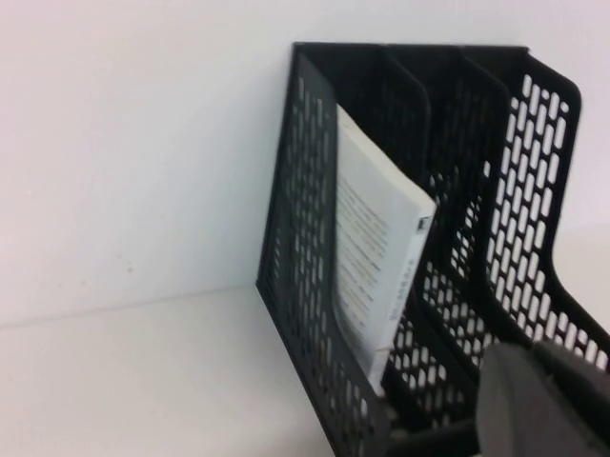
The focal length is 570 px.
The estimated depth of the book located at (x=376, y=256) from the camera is 16.0in.
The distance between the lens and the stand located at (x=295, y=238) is 20.5in.
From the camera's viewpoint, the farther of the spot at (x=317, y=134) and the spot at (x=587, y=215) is the spot at (x=587, y=215).
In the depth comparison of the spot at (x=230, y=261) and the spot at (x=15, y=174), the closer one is the spot at (x=15, y=174).
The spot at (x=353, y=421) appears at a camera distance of 17.7in.
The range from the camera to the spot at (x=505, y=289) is 24.5in.
